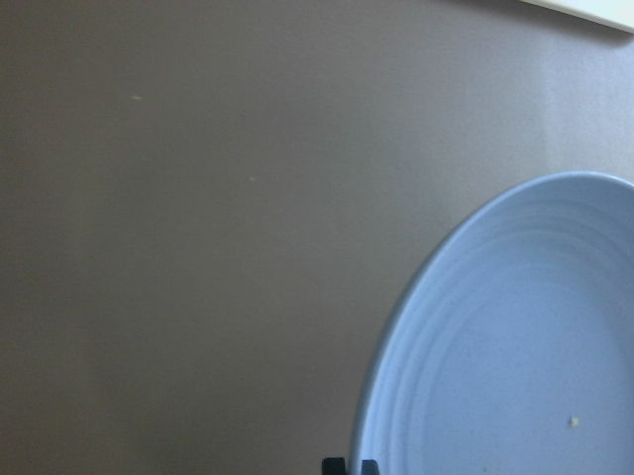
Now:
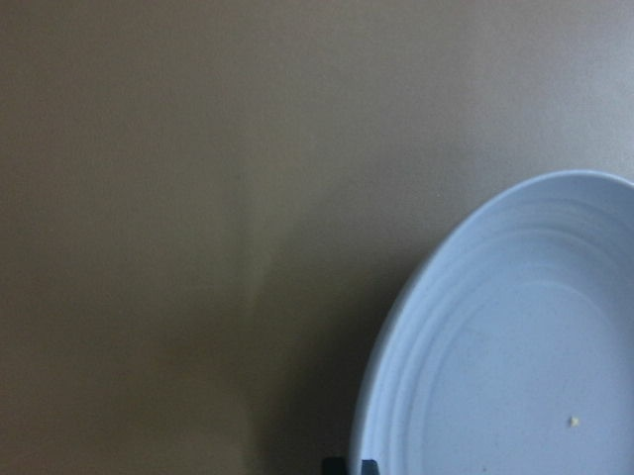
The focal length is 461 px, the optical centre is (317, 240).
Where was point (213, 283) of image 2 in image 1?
hidden
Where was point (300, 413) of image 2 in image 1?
hidden
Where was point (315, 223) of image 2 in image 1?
hidden
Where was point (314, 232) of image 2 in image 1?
hidden
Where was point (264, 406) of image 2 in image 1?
hidden
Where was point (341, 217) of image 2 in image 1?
hidden
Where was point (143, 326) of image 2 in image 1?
hidden
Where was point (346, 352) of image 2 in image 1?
hidden
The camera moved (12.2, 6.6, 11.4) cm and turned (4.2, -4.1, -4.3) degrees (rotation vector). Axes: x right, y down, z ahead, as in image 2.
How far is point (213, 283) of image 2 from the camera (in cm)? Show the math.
Same point in image 1: hidden, so can't triangulate
Depth by eye ≈ 17.5 cm
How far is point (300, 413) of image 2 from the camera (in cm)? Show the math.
Same point in image 1: hidden, so can't triangulate
Depth by eye ≈ 18.3 cm
